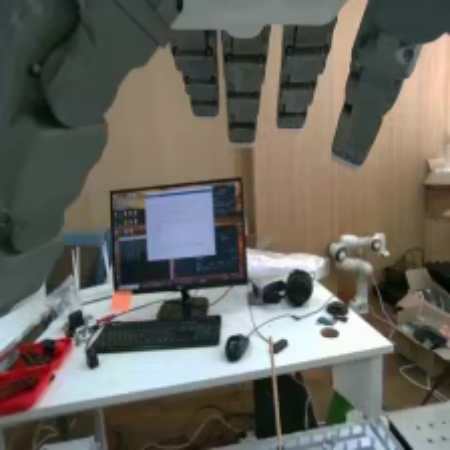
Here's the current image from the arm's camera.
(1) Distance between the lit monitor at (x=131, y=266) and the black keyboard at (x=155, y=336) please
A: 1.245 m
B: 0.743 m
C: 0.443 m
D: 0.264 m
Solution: D
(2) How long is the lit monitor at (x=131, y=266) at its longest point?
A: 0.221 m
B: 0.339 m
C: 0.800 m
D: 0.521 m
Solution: D
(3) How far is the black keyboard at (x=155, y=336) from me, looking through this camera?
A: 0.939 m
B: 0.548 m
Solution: A
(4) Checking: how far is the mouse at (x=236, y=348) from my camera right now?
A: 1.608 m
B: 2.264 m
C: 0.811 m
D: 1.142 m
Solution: C
